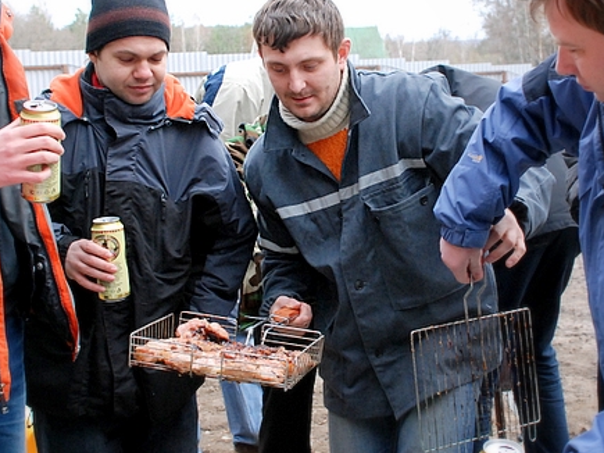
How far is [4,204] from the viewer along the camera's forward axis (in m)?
2.41

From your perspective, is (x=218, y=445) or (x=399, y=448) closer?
(x=399, y=448)

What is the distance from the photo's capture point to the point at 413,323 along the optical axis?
2.64m

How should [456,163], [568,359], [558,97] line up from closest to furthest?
[558,97], [456,163], [568,359]

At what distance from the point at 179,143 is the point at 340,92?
1.92ft

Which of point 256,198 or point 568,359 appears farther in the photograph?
point 568,359

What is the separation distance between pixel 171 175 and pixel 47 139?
26.8 inches

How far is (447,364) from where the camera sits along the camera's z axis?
2.64 meters

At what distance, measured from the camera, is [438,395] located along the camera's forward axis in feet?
8.68

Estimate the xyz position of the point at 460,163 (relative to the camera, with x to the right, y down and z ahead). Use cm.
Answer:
(43, -17, 230)

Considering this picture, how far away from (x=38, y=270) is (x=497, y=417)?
146 centimetres

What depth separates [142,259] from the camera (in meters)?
2.78

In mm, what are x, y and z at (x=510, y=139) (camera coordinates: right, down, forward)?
(557, -232, 2241)

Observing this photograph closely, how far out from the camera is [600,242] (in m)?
1.78

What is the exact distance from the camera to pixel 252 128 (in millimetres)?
4357

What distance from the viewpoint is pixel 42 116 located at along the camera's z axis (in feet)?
7.28

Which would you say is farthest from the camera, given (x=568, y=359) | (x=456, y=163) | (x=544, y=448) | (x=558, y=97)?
(x=568, y=359)

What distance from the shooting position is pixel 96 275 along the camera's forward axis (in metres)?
2.59

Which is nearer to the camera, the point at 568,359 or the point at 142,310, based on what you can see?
the point at 142,310

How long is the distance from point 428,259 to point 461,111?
485 millimetres

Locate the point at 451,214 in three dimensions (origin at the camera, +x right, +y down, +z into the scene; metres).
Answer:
(0.40, -0.03, 2.26)

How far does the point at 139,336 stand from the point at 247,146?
1667 mm

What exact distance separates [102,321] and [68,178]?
1.58 ft
